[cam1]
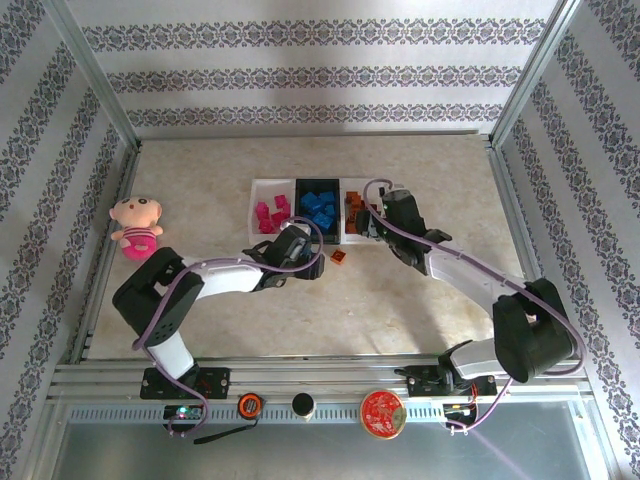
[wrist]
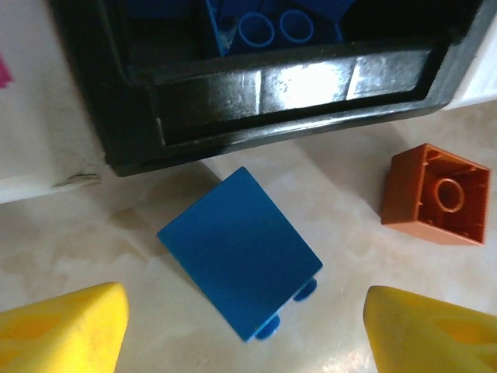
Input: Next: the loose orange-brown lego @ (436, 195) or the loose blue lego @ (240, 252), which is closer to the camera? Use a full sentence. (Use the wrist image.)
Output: The loose orange-brown lego @ (436, 195) and the loose blue lego @ (240, 252) differ in depth, and the closer of them is the loose blue lego.
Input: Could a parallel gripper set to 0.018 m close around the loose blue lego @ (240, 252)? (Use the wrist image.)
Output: No
